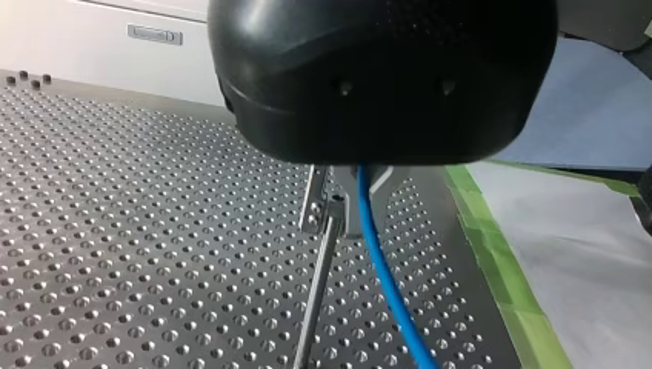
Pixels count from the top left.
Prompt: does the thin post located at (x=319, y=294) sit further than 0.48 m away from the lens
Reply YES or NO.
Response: NO.

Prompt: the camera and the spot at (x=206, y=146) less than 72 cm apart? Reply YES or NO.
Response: YES.

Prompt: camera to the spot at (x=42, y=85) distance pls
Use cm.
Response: 60.6

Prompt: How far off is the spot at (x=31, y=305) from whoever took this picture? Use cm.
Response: 28.9

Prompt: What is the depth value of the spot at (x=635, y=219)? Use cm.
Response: 65.5

